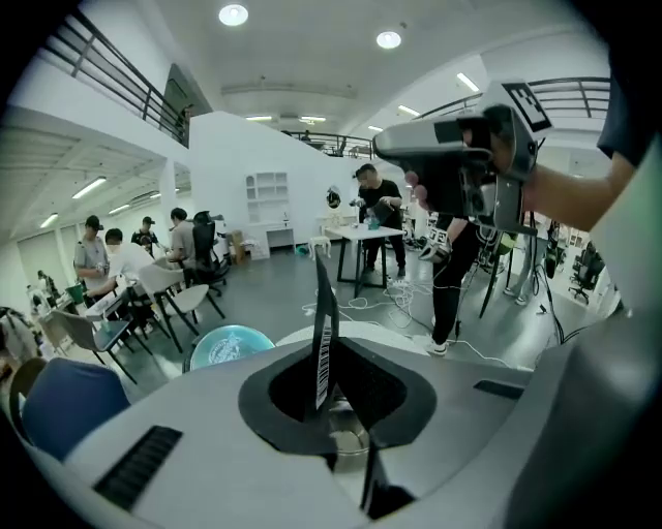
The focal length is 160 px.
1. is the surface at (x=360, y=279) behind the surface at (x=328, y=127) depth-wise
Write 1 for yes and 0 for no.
0
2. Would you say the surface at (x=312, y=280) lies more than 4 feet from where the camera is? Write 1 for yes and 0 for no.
1
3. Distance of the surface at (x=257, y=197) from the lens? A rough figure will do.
12 feet
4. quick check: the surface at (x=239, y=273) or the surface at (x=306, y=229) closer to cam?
the surface at (x=239, y=273)
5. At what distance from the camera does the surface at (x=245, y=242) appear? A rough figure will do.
11 feet
